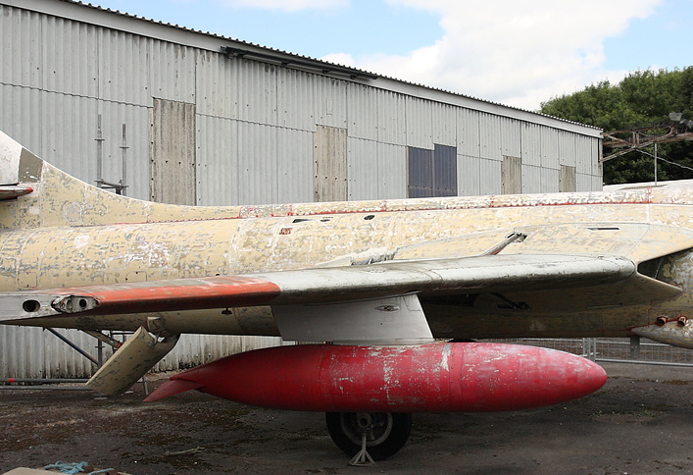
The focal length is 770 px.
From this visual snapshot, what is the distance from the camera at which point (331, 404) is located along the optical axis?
20.5ft

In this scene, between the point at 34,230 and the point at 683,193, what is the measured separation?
7.28 meters

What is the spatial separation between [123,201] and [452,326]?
4.15 meters

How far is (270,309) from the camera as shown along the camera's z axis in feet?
26.9

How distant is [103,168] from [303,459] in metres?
7.66

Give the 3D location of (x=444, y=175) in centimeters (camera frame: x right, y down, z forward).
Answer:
(246, -152, 1886)

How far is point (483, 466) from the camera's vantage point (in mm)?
6747

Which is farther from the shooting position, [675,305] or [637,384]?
[637,384]

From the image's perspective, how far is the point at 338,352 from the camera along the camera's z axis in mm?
6412

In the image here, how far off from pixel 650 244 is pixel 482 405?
2.59 m

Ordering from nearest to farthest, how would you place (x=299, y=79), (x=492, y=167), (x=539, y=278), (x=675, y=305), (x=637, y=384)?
(x=539, y=278) → (x=675, y=305) → (x=637, y=384) → (x=299, y=79) → (x=492, y=167)

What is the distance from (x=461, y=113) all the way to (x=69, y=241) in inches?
497

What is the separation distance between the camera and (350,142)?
55.0ft

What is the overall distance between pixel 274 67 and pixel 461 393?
11.0 metres

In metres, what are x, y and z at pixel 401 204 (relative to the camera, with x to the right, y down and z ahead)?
(0.64, -0.36, 8.68)

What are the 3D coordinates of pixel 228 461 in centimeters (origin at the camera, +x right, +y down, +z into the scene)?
(-108, 212, 734)

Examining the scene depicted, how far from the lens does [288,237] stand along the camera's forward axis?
836cm

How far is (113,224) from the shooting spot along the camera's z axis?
9272mm

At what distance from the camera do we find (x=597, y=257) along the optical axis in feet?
21.9

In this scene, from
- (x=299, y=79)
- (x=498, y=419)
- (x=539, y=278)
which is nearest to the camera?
(x=539, y=278)

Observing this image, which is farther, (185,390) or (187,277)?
(187,277)

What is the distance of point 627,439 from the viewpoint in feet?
24.6

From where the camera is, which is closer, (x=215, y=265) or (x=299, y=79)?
(x=215, y=265)
